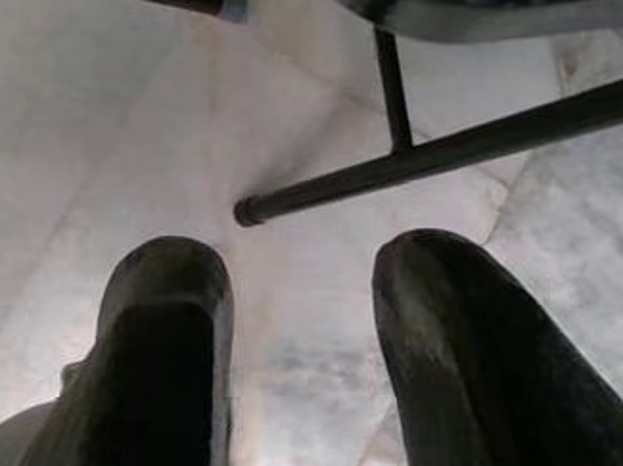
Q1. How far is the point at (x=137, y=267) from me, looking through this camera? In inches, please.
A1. 3.5 in

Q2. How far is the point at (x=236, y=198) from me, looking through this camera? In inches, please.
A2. 25.6 in

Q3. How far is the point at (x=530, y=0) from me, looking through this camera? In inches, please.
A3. 10.6 in

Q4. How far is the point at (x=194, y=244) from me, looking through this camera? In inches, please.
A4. 3.8 in

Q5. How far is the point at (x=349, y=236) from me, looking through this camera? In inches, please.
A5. 26.2 in

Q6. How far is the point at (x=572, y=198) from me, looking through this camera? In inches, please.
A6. 27.6 in

